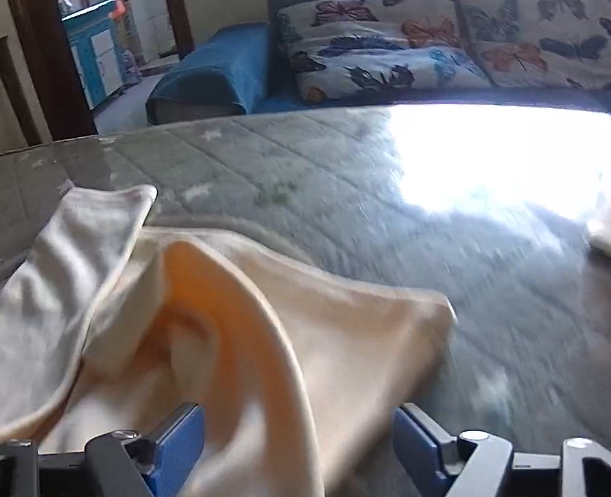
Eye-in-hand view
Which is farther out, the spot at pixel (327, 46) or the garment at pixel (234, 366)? the spot at pixel (327, 46)
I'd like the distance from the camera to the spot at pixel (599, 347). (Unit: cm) roughly 19.3 cm
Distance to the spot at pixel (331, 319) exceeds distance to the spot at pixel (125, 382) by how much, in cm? roughly 4.2 cm
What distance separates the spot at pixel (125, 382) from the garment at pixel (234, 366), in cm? roughly 4.8 cm
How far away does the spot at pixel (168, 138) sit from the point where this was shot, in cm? roughly 45.7 cm
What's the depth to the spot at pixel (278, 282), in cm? roughly 24.9 cm
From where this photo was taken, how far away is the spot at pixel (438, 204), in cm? roughly 30.2 cm
